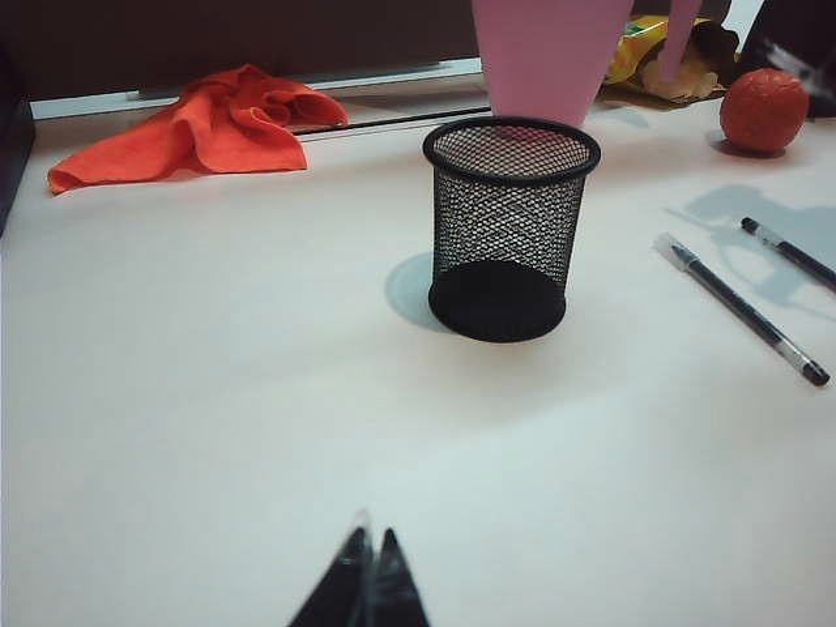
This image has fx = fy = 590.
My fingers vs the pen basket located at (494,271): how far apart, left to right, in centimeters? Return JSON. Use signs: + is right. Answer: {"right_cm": 4.1}
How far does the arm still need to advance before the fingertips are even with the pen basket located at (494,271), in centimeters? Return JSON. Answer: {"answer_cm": 21.9}
